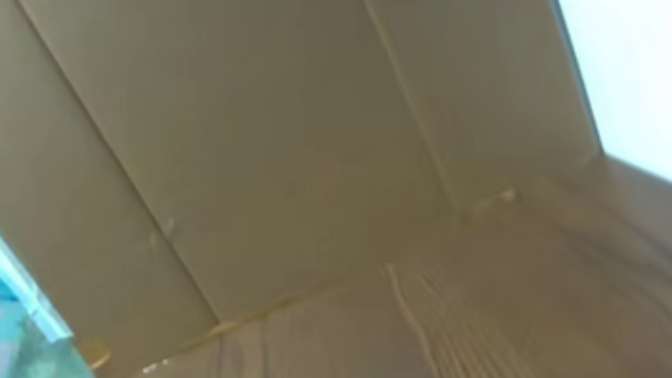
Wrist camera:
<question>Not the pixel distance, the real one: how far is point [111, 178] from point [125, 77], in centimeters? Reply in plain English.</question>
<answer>Between point [111, 178] and point [125, 77], the distance is 13.8 centimeters.</answer>
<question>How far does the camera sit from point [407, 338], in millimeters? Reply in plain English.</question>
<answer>In this image, the depth of point [407, 338] is roughly 706 millimeters.</answer>
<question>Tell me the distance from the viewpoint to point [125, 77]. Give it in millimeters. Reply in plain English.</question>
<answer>Point [125, 77] sits 802 millimeters from the camera.</answer>
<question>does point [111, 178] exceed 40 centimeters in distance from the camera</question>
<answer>Yes</answer>
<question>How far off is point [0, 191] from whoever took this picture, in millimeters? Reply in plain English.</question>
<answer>Point [0, 191] lies at roughly 819 millimeters from the camera.</answer>
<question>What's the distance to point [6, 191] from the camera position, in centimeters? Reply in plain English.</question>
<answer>The distance between the lens and point [6, 191] is 82.0 centimeters.</answer>
